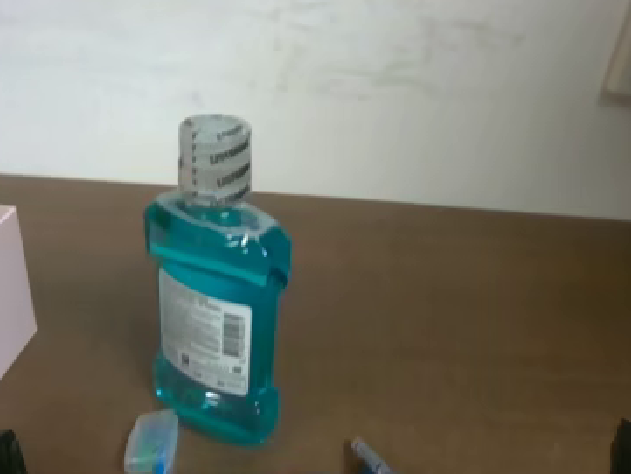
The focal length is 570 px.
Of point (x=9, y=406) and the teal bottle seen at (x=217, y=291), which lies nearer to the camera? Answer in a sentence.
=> Between point (x=9, y=406) and the teal bottle seen at (x=217, y=291), the one that comes first in depth is the teal bottle seen at (x=217, y=291).
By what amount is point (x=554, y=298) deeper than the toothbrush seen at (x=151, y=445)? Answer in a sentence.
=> The extra depth of point (x=554, y=298) over the toothbrush seen at (x=151, y=445) is 20.1 centimetres.
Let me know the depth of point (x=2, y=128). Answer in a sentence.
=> Point (x=2, y=128) has a depth from the camera of 58.3 centimetres.
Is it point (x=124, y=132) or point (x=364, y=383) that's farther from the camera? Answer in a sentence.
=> Of the two, point (x=124, y=132) and point (x=364, y=383), the farther is point (x=124, y=132).
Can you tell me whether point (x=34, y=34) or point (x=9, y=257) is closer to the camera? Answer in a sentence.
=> Point (x=34, y=34) and point (x=9, y=257) differ in depth, and the closer of them is point (x=9, y=257).
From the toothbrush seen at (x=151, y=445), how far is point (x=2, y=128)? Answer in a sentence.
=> The distance separating the toothbrush seen at (x=151, y=445) and point (x=2, y=128) is roughly 43.8 centimetres.
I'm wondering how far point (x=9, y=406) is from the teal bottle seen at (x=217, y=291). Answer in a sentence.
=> Between the teal bottle seen at (x=217, y=291) and point (x=9, y=406), the distance is 16.1 centimetres.
